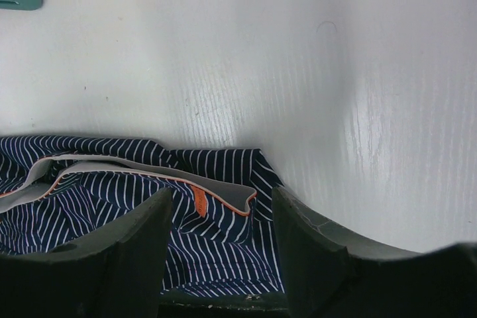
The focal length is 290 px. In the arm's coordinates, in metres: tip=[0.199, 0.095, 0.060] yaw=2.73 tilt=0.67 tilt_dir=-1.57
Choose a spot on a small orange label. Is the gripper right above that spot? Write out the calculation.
Small orange label: pixel (201, 201)
Going straight down, the gripper lands at: (242, 166)
Gap right in the picture ~ -0.024 m
Gap up in the picture ~ -0.022 m
Picture right, in the arm's axes = (cos(yaw), sin(yaw)) = (cos(2.73), sin(2.73)) = (-0.916, 0.400)
Picture up, in the arm's axes = (-sin(yaw), cos(yaw)) = (-0.400, -0.916)
Move = gap right * picture right + gap up * picture up = -0.024 * (-0.916, 0.400) + (-0.022) * (-0.400, -0.916) = (0.031, 0.011) m
Goal = tip + move = (0.199, 0.095) + (0.031, 0.011) = (0.230, 0.106) m
Length of the move = sqrt(0.031**2 + 0.011**2) = 0.033 m
Lined up (within 0.02 m)? 0.033 >= 0.02, so no
